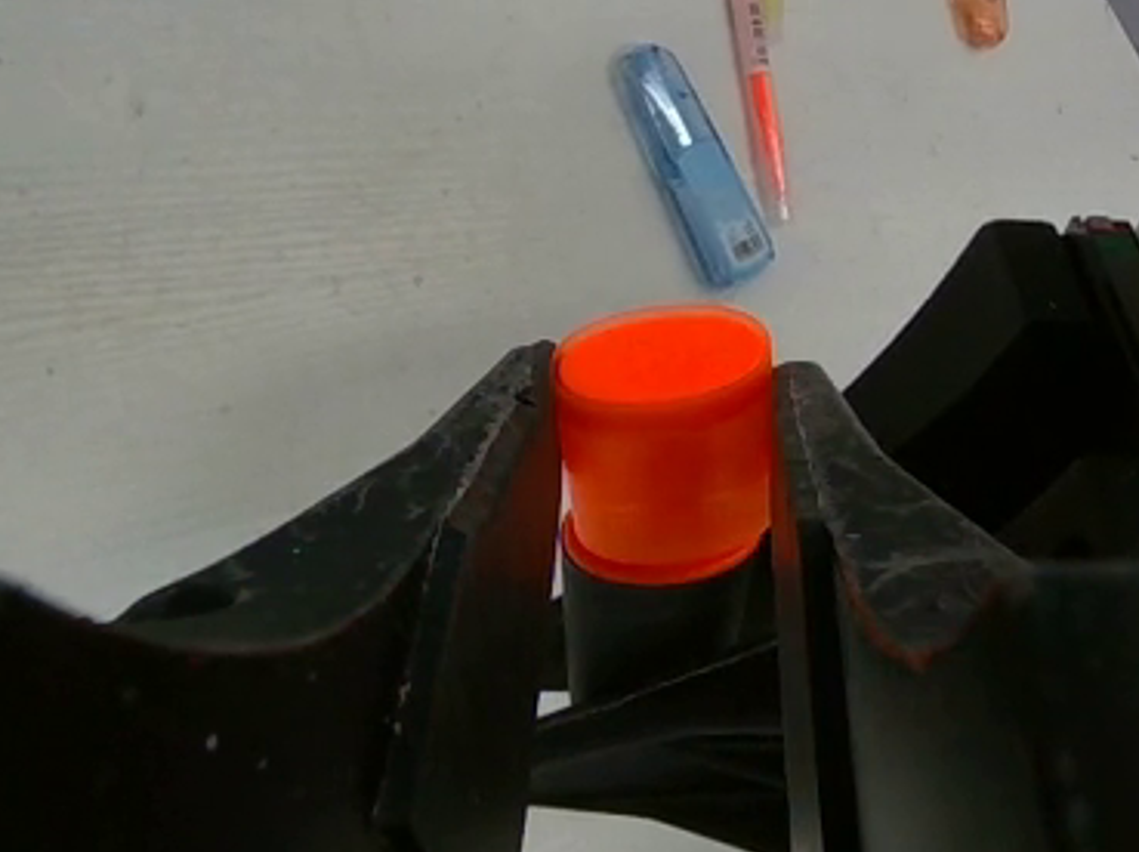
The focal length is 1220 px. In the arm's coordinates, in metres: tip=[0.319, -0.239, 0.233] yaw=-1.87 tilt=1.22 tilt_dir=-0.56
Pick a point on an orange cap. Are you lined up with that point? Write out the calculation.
Orange cap: pixel (662, 390)
Where the gripper would land, going straight down: (668, 385)
Gap right in the picture ~ -0.009 m
Gap up in the picture ~ -0.003 m
Picture right, in the arm's axes = (cos(yaw), sin(yaw)) = (cos(-1.87), sin(-1.87)) = (-0.295, -0.956)
Picture up, in the arm's axes = (-sin(yaw), cos(yaw)) = (0.956, -0.295)
Move = gap right * picture right + gap up * picture up = -0.009 * (-0.295, -0.956) + (-0.003) * (0.956, -0.295) = (0.000, 0.009) m
Goal = tip + move = (0.319, -0.239) + (0.000, 0.009) = (0.319, -0.230) m
Length of the move = sqrt(0.000**2 + 0.009**2) = 0.009 m
Lined up (within 0.02 m)? 0.009 < 0.02, so yes
